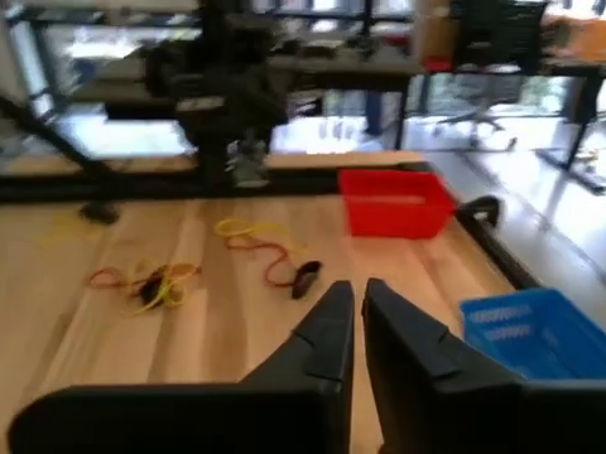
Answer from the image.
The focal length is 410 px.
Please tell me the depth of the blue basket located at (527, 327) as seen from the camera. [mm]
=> 414
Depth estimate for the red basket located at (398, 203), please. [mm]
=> 544
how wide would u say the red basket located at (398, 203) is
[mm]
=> 147
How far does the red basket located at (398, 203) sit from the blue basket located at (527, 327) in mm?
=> 215
